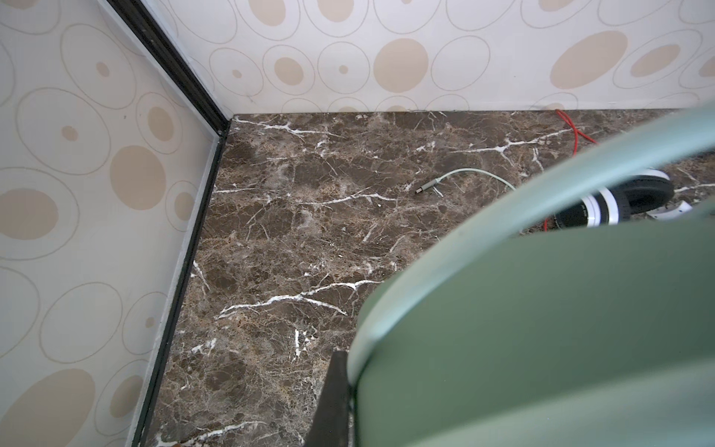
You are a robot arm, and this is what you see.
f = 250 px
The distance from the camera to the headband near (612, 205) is 0.36 m.
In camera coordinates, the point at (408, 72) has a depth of 0.50 m.
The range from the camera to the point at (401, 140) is 0.54 m.
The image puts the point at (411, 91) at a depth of 0.53 m.
